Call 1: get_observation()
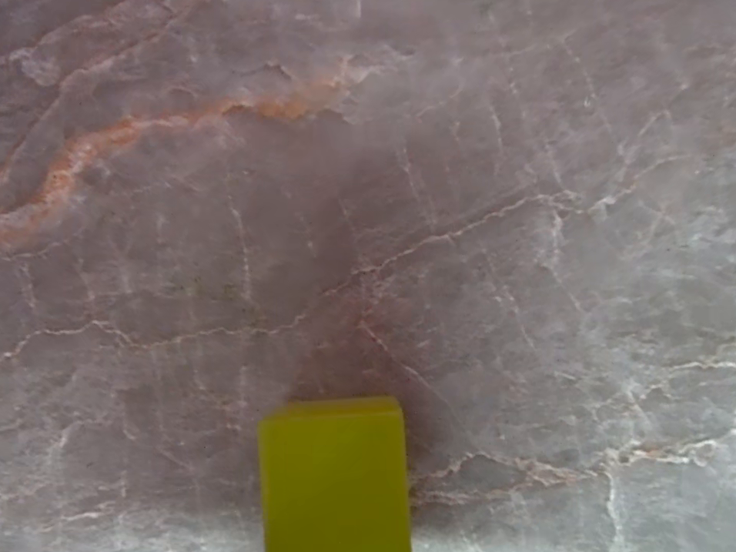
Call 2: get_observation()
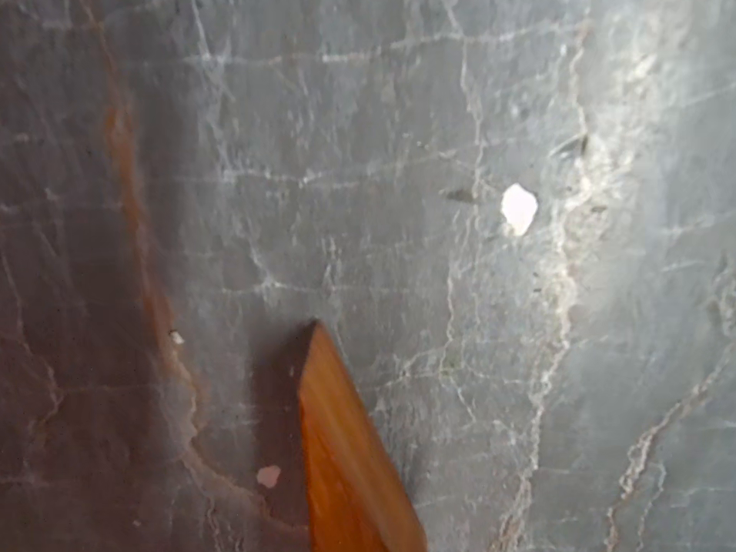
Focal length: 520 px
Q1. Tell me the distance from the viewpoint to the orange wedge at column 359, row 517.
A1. 3.5 inches.

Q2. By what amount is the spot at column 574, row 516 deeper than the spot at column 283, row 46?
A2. 1.1 inches.

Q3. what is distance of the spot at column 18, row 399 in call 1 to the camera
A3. 5.1 inches.

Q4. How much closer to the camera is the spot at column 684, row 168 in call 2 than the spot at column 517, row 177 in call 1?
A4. 1.4 inches.

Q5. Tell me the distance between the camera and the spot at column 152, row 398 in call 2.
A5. 4.5 inches.

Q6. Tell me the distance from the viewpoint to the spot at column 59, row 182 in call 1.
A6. 5.4 inches.

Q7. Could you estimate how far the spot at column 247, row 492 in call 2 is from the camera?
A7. 4.8 inches.

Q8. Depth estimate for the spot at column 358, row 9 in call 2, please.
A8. 3.7 inches.

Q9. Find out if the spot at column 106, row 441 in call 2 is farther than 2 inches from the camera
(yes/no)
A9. Yes.

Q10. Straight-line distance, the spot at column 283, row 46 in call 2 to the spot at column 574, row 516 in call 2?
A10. 4.6 inches.

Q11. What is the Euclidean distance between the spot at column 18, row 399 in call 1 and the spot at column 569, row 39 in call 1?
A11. 6.5 inches.

